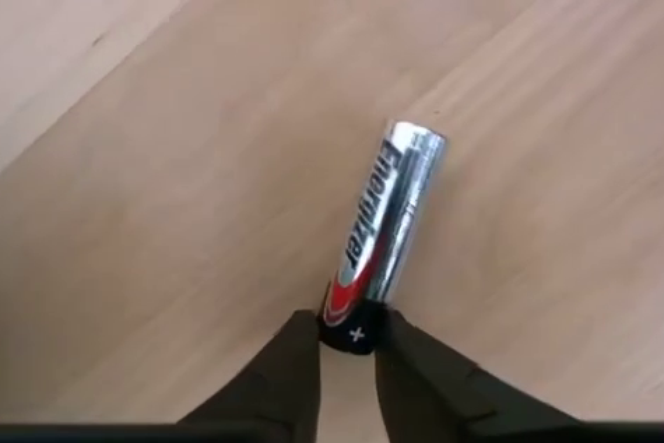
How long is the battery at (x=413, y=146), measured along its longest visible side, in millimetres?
45
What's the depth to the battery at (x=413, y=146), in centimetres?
8.2
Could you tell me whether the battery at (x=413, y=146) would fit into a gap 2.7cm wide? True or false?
True.
